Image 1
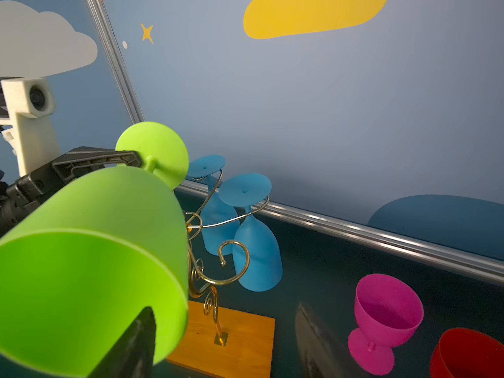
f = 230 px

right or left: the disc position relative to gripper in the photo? left
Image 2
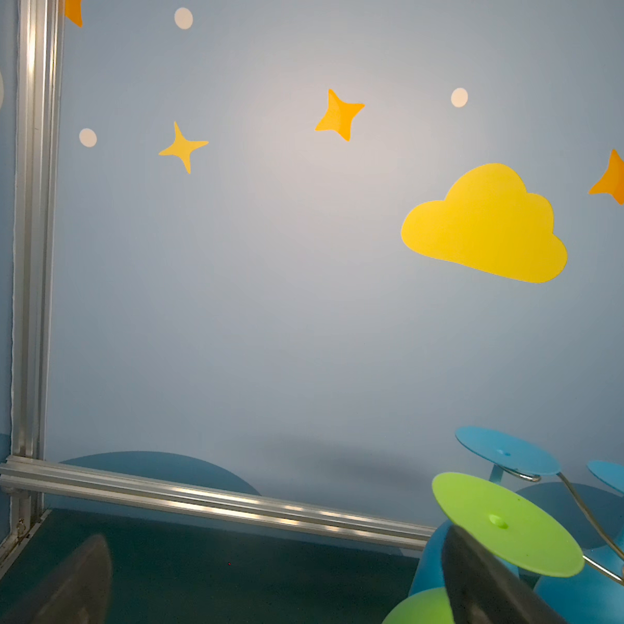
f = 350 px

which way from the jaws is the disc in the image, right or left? right
